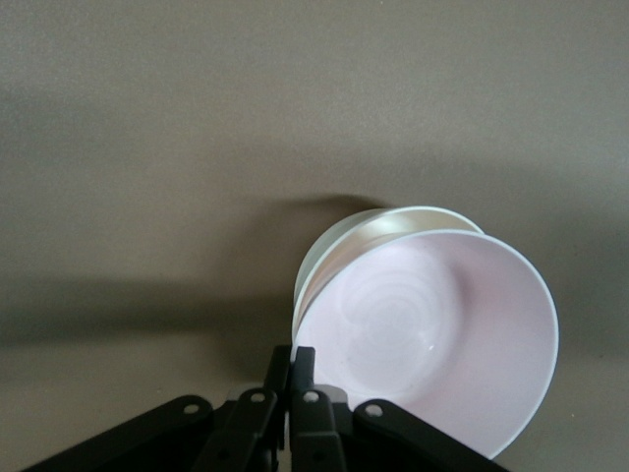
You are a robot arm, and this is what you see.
I'd like the distance from the camera to point (575, 206). Use a full sentence.
Point (575, 206) appears at a camera distance of 25.4 cm.
Roughly how far is the white bowl near (369, 233) from the pink bowl near (432, 344) in the actual scene? Use a full sentence.
Between the white bowl near (369, 233) and the pink bowl near (432, 344), the distance is 7.4 cm.
Does point (386, 155) sit beyond the 11 cm mark from the camera?
yes
Report the depth value at the pink bowl near (432, 344). Use a full sentence.
The distance from the camera to the pink bowl near (432, 344) is 21.3 cm.
Please report the distance between the lens and the white bowl near (369, 233). Use a full sentence.
The estimated depth of the white bowl near (369, 233) from the camera is 19.7 cm.
